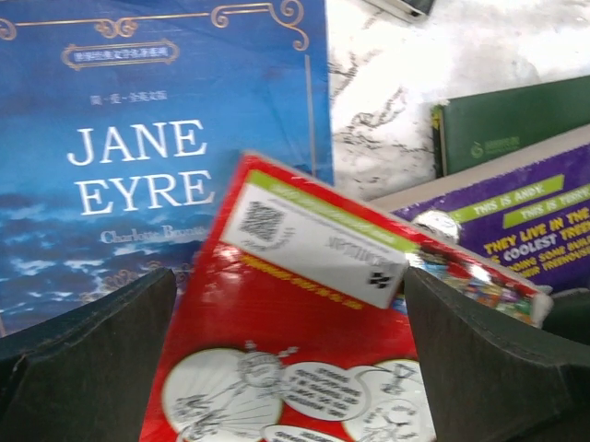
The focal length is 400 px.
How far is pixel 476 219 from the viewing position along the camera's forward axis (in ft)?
0.53

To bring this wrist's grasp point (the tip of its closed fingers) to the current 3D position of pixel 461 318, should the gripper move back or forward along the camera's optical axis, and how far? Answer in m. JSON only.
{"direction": "back", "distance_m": 0.055}

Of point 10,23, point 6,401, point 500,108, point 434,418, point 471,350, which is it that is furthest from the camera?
point 500,108

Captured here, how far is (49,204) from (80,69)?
0.169 feet

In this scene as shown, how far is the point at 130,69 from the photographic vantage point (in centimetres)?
14.3

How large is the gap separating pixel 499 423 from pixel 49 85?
0.17m

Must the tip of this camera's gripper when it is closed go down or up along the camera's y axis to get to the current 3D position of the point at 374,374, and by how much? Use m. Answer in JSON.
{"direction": "down", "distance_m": 0.041}

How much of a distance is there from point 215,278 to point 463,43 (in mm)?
153

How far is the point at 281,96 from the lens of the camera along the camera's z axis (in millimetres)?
147

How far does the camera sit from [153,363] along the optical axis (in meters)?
0.13

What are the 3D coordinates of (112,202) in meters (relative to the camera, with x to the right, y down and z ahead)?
(-0.070, -0.007, 0.155)

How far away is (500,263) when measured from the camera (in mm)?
169

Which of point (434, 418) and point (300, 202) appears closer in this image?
point (434, 418)

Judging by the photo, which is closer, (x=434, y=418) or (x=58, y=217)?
(x=434, y=418)

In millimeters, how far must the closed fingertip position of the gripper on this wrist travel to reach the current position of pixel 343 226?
28

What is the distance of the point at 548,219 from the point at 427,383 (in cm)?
9.6

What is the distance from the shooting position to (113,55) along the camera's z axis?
142mm

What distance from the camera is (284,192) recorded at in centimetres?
13.9

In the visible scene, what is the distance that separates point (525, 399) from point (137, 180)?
14.0 cm

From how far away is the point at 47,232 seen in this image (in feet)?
0.51

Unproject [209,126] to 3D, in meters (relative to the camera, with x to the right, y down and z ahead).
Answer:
(-0.032, -0.035, 0.150)

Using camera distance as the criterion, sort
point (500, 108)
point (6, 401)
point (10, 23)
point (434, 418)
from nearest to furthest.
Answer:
point (6, 401) < point (434, 418) < point (10, 23) < point (500, 108)

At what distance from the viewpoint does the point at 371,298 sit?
0.15 m

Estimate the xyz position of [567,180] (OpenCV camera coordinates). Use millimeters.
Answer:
(115, -17, 163)

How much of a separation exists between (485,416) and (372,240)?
71 mm

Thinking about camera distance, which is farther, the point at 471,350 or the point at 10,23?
the point at 10,23

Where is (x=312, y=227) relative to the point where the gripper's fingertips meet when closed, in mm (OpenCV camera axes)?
(9, -18, -7)
